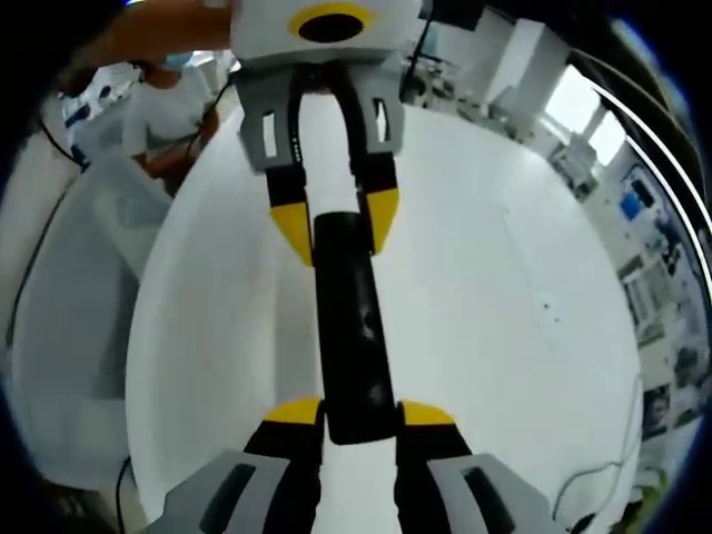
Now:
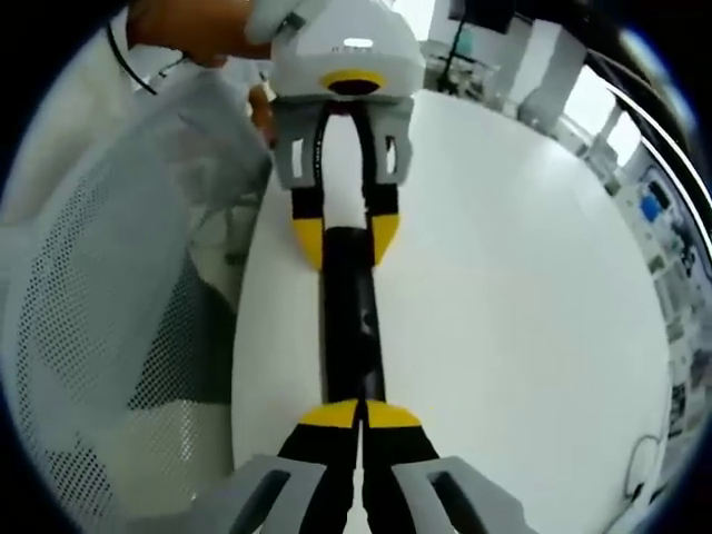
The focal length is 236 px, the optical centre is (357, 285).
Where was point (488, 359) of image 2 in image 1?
[277, 382]
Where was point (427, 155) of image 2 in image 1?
hidden
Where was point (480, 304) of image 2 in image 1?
[279, 331]
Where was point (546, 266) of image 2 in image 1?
[398, 288]
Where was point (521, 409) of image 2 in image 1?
hidden
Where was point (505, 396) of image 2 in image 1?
hidden
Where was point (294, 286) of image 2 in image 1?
[156, 312]
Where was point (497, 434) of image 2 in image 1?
hidden
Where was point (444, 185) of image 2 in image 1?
hidden
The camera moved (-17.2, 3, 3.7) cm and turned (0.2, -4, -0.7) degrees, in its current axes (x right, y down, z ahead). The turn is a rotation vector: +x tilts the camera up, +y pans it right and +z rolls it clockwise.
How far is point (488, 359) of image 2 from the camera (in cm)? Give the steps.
Match in image 1: (277, 382)
Lens distortion: too large to triangulate
Depth: about 16.8 cm
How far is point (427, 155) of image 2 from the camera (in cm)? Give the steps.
Match in image 1: hidden, so can't triangulate
Depth: about 29.3 cm
